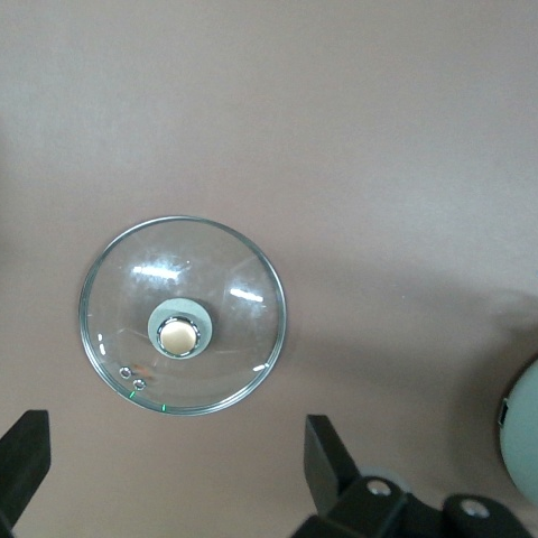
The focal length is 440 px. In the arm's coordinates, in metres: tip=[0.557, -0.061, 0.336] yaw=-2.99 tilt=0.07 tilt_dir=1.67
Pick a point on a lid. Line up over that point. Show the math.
Lid: pixel (183, 308)
Spot straight below the gripper: (197, 280)
Error right in the picture ≈ -0.015 m
Error up in the picture ≈ -0.026 m
Picture right, in the arm's axes = (cos(yaw), sin(yaw)) = (cos(-2.99), sin(-2.99)) = (-0.989, -0.151)
Picture up, in the arm's axes = (-sin(yaw), cos(yaw)) = (0.151, -0.989)
Move = error right * picture right + error up * picture up = -0.015 * (-0.989, -0.151) + (-0.026) * (0.151, -0.989) = (0.011, 0.028) m
Target = tip + move = (0.557, -0.061) + (0.011, 0.028) = (0.568, -0.033) m
Distance to move = sqrt(0.011^2 + 0.028^2) = 0.030 m
Lined up to begin with (within 0.02 m)? 0.030 >= 0.02, so no
